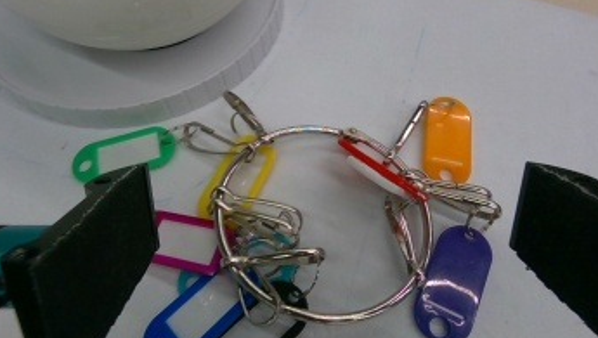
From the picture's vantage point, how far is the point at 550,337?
143 millimetres

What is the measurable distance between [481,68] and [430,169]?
2.99 inches

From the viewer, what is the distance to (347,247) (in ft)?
0.51

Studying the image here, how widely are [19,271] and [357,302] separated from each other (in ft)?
0.39

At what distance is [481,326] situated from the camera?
0.14 meters

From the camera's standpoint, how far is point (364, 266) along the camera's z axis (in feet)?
0.50

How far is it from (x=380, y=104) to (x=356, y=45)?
0.04 metres

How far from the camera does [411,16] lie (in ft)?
0.73

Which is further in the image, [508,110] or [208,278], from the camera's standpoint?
[508,110]

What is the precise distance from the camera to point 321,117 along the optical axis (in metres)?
0.19

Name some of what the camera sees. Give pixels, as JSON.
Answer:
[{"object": "key ring", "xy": [325, 222]}]

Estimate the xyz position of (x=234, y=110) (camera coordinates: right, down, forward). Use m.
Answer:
(-0.030, -0.028, 0.178)

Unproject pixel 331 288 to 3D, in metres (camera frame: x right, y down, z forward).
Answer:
(0.013, 0.047, 0.149)

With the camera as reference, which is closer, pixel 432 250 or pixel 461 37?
pixel 432 250

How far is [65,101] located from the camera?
0.17 meters

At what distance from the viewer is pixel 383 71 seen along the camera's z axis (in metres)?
0.20

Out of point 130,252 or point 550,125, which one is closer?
point 130,252

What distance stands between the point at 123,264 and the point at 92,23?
0.353 feet
